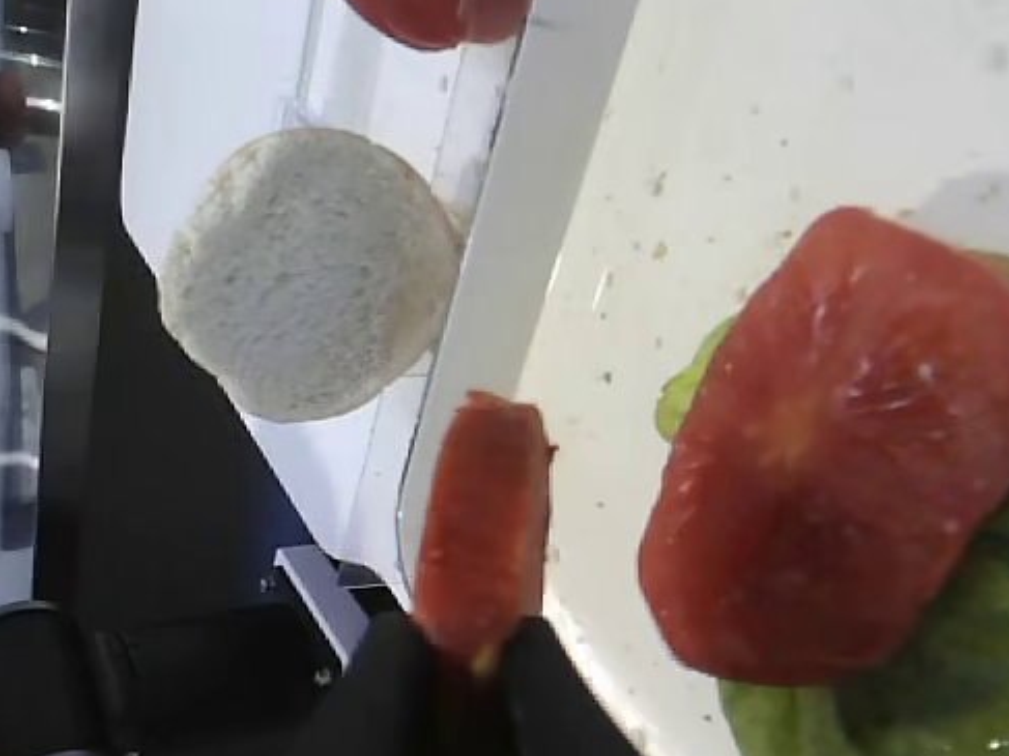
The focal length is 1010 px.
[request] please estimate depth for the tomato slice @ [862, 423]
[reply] 15.5 cm
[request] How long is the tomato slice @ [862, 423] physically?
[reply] 7.9 cm
